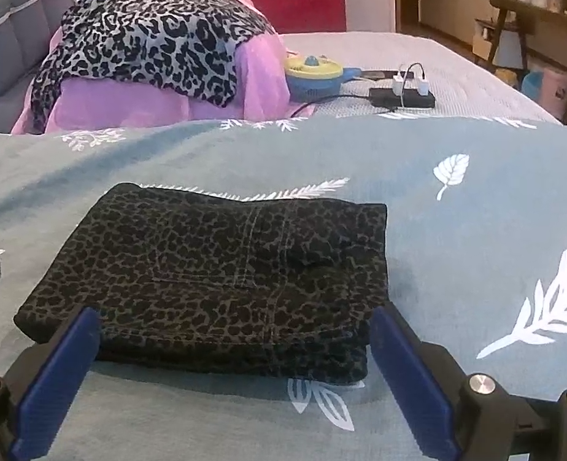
Operator: In this picture, how far from the camera is point x=284, y=355? In centimeters, please. Number only.
Robot: 23.2
Operator: If you measured from the camera, would point x=74, y=159 or point x=407, y=338 be closer?
Robot: point x=407, y=338
Operator: For this image, determine the depth of point x=137, y=202. In centimeters, please. Number only.
Robot: 36.7
Operator: Give me the difference in range between point x=401, y=161 and point x=209, y=288, the first being farther. In centimeters, please. Number only.
Robot: 17.8
Operator: Distance of point x=370, y=96 from the lens? In centimeters, please. Number only.
Robot: 114.7
